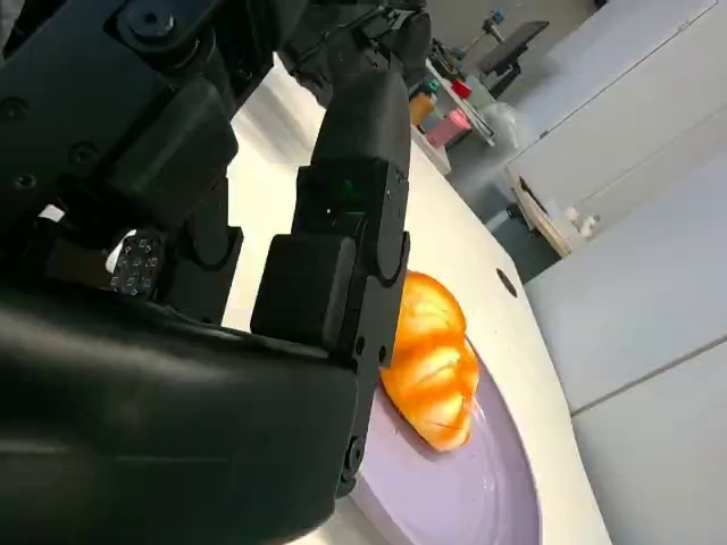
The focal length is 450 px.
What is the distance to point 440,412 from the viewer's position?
0.222 meters
